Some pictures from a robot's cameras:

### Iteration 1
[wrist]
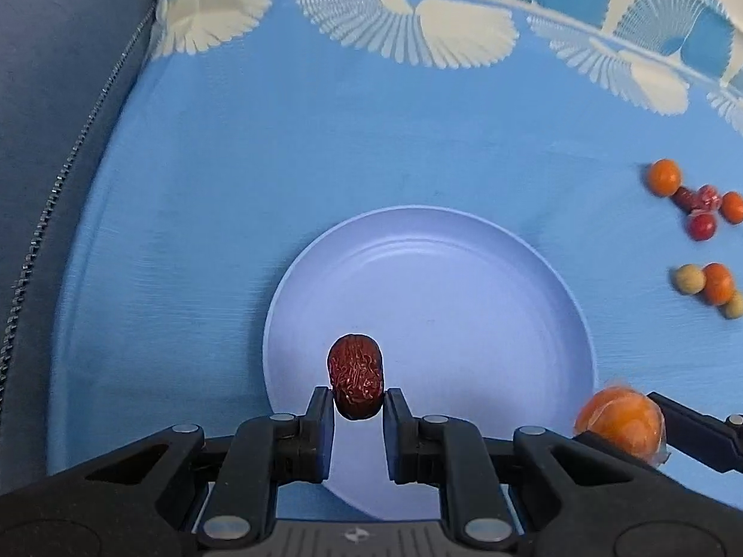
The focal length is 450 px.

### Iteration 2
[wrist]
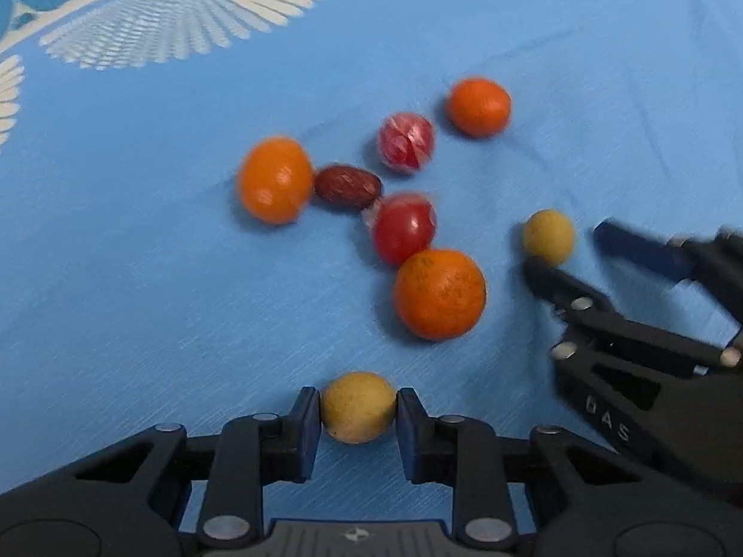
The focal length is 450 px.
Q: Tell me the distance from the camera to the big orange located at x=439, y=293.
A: 167 mm
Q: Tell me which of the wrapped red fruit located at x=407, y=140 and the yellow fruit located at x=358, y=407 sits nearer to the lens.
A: The yellow fruit
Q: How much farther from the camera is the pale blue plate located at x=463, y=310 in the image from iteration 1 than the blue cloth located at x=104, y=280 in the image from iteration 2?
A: 88 mm

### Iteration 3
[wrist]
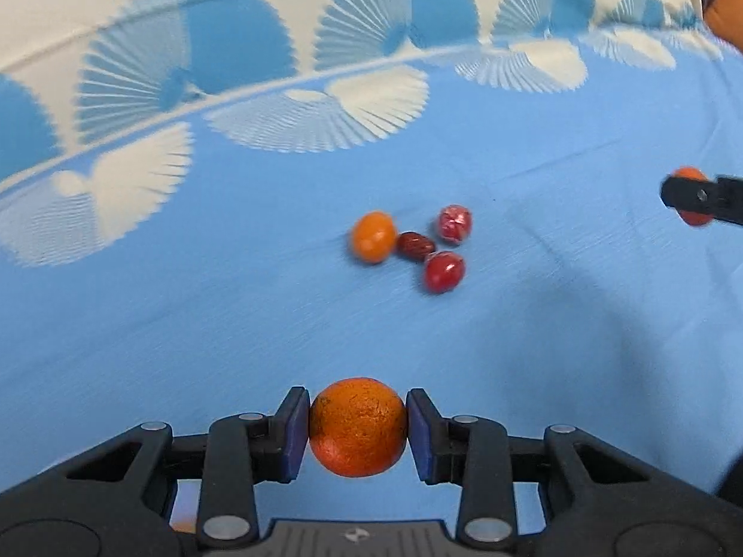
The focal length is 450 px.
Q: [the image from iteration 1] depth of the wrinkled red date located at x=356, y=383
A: 150 mm
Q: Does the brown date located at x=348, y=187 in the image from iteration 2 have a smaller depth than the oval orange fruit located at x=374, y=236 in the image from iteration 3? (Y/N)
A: Y
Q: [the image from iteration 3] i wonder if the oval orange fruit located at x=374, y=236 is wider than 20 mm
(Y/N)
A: Y
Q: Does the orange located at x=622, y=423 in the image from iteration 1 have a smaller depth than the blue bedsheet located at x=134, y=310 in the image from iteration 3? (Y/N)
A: Y
